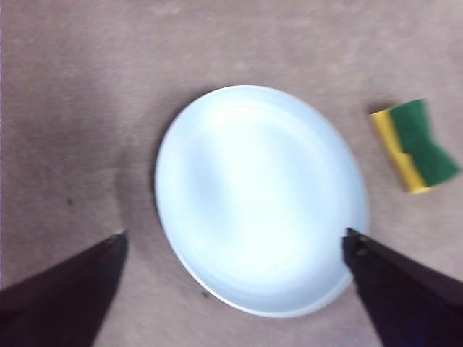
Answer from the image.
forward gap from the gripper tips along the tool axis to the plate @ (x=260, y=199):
16.2 centimeters
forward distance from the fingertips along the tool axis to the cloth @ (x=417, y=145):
23.9 centimeters
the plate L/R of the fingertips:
right
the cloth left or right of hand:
right
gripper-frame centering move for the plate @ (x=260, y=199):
right: 2.2 centimeters; down: 5.8 centimeters
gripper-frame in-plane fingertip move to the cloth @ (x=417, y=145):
right: 19.9 centimeters; down: 2.7 centimeters
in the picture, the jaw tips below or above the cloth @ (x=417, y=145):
below
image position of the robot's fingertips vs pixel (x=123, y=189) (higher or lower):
lower
